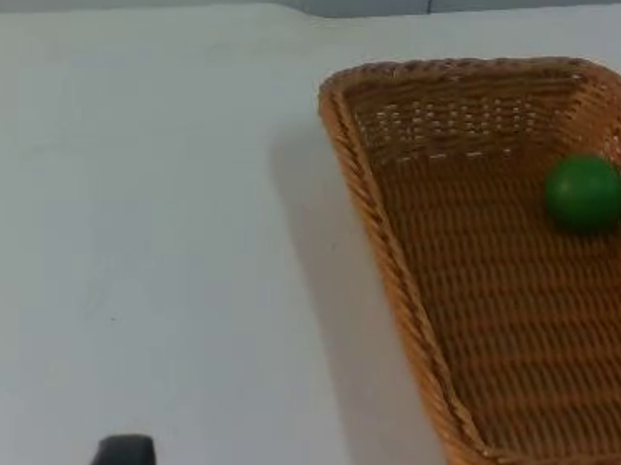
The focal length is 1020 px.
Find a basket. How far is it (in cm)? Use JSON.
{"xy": [377, 234], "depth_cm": 53.0}
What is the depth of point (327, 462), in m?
0.50
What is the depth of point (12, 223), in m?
0.62
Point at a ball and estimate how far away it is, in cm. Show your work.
Position in the image: (588, 193)
Edge pixels: (587, 155), (587, 233)
Span in the image = 233 − 155 = 78 px
Real span ≈ 4.5 cm
Distance = focal length × real span / span in the image = 1020 × 4.5 / 78 = 58.8 cm
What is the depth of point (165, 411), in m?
0.52
